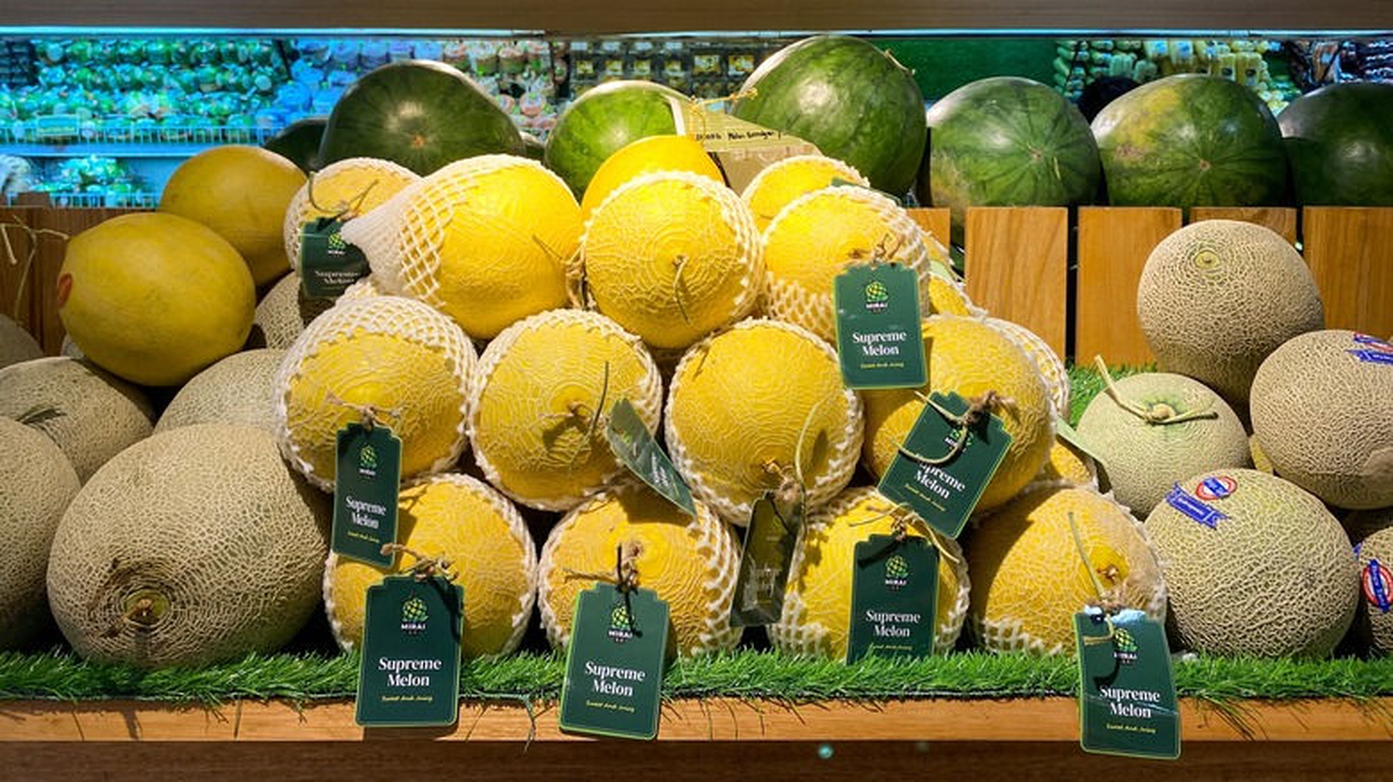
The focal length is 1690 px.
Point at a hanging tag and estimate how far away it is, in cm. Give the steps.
Position in the image: (615, 663)
Opposite edges: (606, 734), (624, 591)
Size in the image = sqrt((624 - 606)**2 + (734 - 591)**2) = 144 px
Actual size ~ 8.4 cm
Distance from the camera = focal length * actual size / size in the image = 1690 * 8.4 / 144 = 98.6 cm
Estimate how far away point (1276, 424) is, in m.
1.21
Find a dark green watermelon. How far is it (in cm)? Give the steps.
Position in the image: (417, 118)
Opposite edges: (329, 118), (511, 120)
Size in the image = sqrt((511 - 329)**2 + (120 - 118)**2) = 182 px
Actual size ~ 16.9 cm
Distance from the camera = focal length * actual size / size in the image = 1690 * 16.9 / 182 = 156.9 cm
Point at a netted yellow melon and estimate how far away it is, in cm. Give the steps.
Position in the image: (188, 552)
Opposite edges: (52, 606), (327, 499)
Size in the image = sqrt((327 - 52)**2 + (606 - 499)**2) = 295 px
Actual size ~ 17.9 cm
Distance from the camera = focal length * actual size / size in the image = 1690 * 17.9 / 295 = 102.5 cm
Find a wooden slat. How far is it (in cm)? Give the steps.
Position in the image: (1115, 279)
Opposite edges: (1104, 359), (1127, 207)
Size in the image = sqrt((1127 - 1104)**2 + (359 - 207)**2) = 154 px
Actual size ~ 13.5 cm
Distance from the camera = focal length * actual size / size in the image = 1690 * 13.5 / 154 = 148.1 cm
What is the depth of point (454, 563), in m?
1.02
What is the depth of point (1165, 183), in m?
1.60
